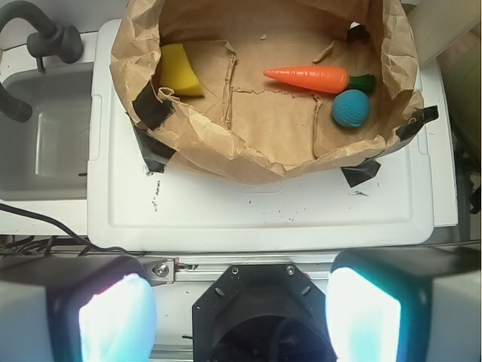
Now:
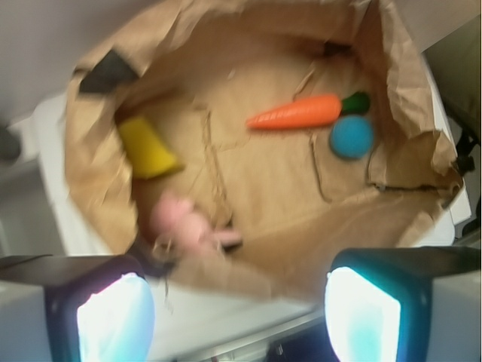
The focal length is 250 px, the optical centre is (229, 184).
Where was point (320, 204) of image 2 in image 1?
[309, 159]
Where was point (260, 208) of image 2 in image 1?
[256, 148]
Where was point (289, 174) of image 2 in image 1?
[289, 128]
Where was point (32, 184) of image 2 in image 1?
[80, 80]
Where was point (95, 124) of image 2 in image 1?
[148, 11]
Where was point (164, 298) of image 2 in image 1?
[152, 198]
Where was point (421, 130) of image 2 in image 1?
[401, 89]
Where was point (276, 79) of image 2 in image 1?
[300, 49]
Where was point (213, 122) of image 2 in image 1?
[238, 69]
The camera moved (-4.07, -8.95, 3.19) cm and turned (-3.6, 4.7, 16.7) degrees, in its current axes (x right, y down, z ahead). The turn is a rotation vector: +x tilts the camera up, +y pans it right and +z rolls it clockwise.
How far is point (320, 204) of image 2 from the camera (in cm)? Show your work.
Match in image 1: (309, 159)
Lens distortion: small
Without the rotation = (309, 159) rotated by (3.6, -4.7, -16.7) degrees = (275, 125)
Shift in y = 125 − 204 = -79 px
Pixels from centre = 125 − 184 = -59 px
Depth = (focal length × move down − pixels from centre × move ahead) ÷ shift = (250 × (-8.95) − (-59) × 3.19) ÷ (-79) = (-2237.5 − (-188.21)) ÷ (-79) = -2049.29 ÷ (-79) = 25.9 cm
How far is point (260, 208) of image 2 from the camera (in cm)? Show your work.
Match in image 1: (256, 148)
Lens distortion: small
Without the rotation = (256, 148) rotated by (3.6, -4.7, -16.7) degrees = (222, 129)
Shift in y = 129 − 208 = -79 px
Pixels from centre = 129 − 184 = -55 px
Depth = (focal length × move down − pixels from centre × move ahead) ÷ shift = (250 × (-8.95) − (-55) × 3.19) ÷ (-79) = (-2237.5 − (-175.45)) ÷ (-79) = -2062.05 ÷ (-79) = 26.1 cm
